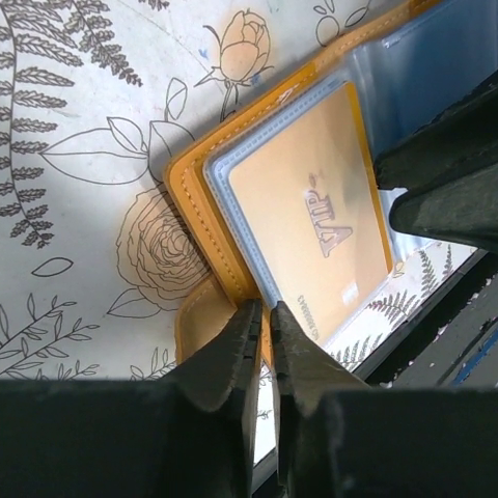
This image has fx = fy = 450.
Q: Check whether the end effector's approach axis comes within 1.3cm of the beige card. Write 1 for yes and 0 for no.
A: 0
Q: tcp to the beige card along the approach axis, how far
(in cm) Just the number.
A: 2.4
